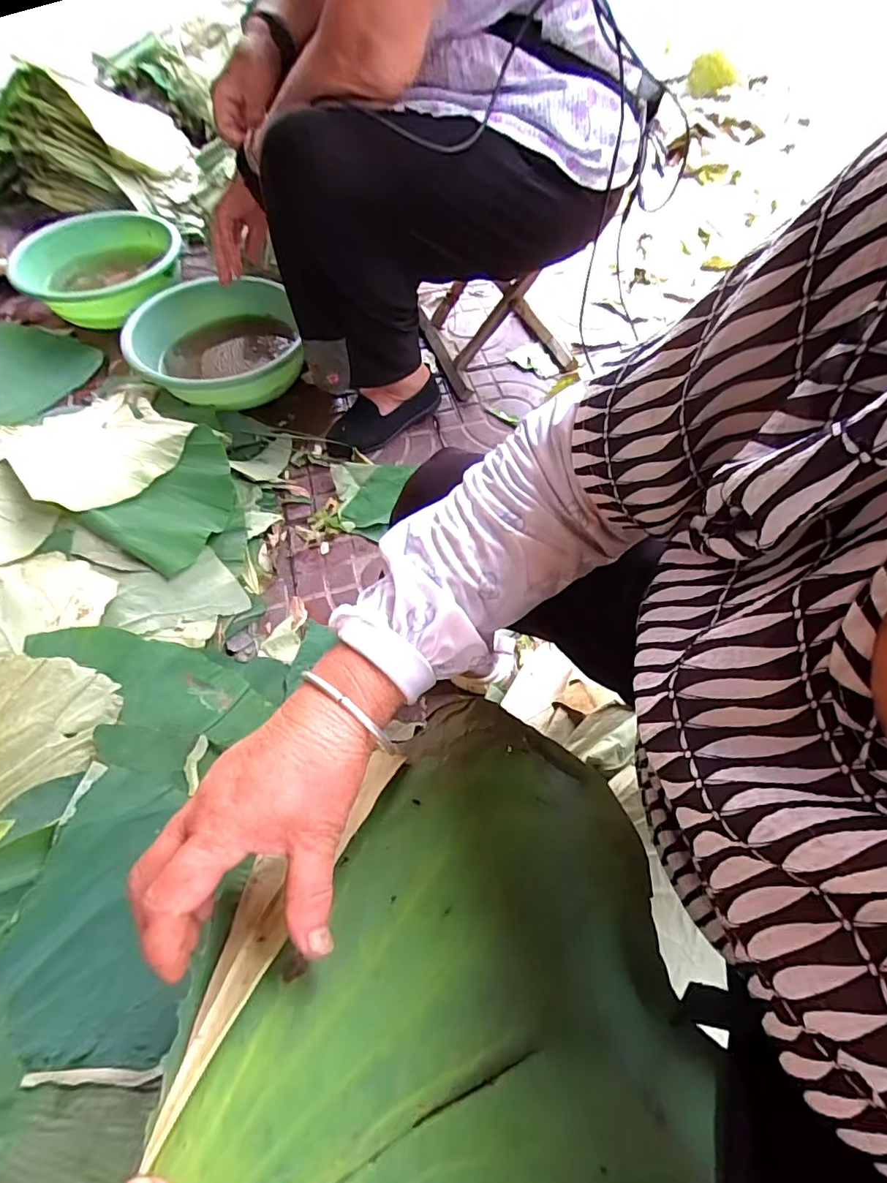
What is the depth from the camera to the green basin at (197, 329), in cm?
104.3
